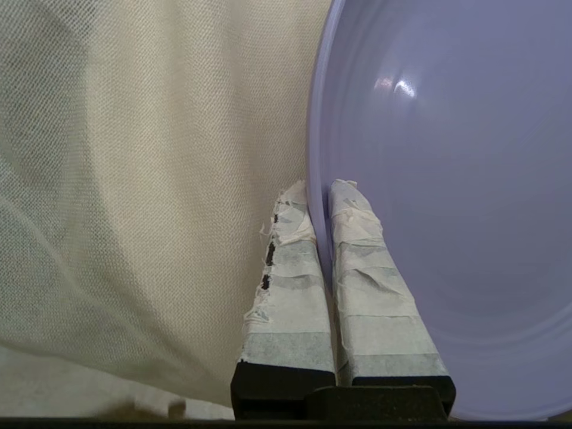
Operator: Pixel x=559, y=311 or pixel x=1, y=395: which one is nearer the camera?
Robot: Pixel x=559, y=311.
Operator: Pixel x=45, y=386 or pixel x=544, y=283: which one is nearer the camera?
Robot: Pixel x=544, y=283.
Operator: What is the depth value of pixel x=553, y=94? In cm, please.
Robot: 16.8 centimeters.
Operator: What's the distance between pixel x=544, y=283 and pixel x=45, y=386? In cm, please.
Robot: 60.1 centimeters.
